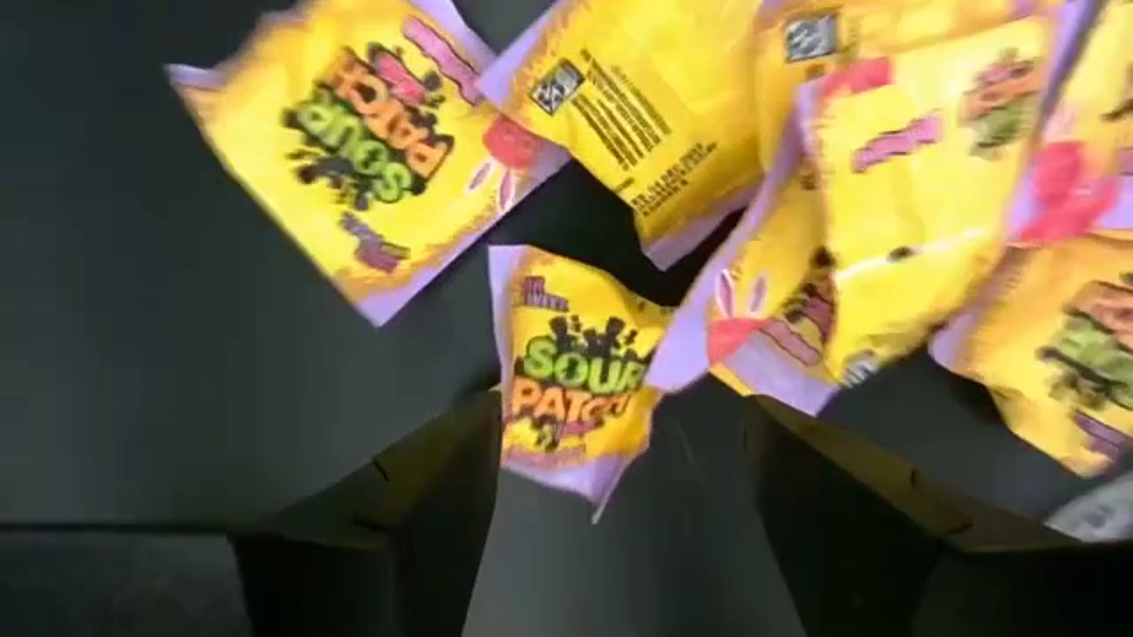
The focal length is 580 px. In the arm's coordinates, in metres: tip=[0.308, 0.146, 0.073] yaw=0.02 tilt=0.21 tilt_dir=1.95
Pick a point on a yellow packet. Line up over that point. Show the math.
Yellow packet: at (576, 376)
Where the gripper would land: (623, 370)
Gap right in the image ≈ -0.012 m
Gap up in the image ≈ -0.001 m
Image right, in the arm's axes = (cos(yaw), sin(yaw)) = (cos(0.02), sin(0.02)) = (1.000, 0.020)
Image up, in the arm's axes = (-sin(yaw), cos(yaw)) = (-0.020, 1.000)
Move = gap right × image right + gap up × image up = -0.012 × (1.000, 0.020) + (-0.001) × (-0.020, 1.000) = (-0.012, -0.001) m
Target = tip + move = (0.308, 0.146) + (-0.012, -0.001) = (0.296, 0.145) m
Distance to move = √((-0.012)² + (-0.001)²) = 0.012 m
Already lined up (within 0.02 m)? 0.012 < 0.02, so yes
